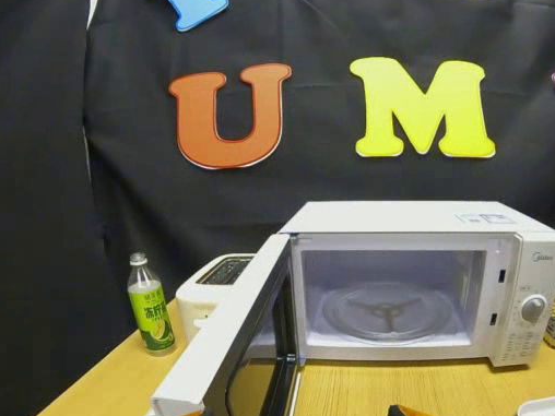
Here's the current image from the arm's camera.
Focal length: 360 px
Pixel (133, 286) is at a depth of 53.0 centimeters.
In this photo, of pixel (310, 273) and pixel (423, 119), the more distant one is pixel (423, 119).
Measured from the camera, the farther of pixel (512, 271) and pixel (280, 120) is pixel (280, 120).
Measured point to point, pixel (175, 266) and pixel (59, 375) are 47.6 centimeters apart.
Relative to the camera, pixel (175, 266) sits at a depth of 87.7 centimeters.
Measured from the camera, pixel (59, 375) is 69.1 centimeters away.
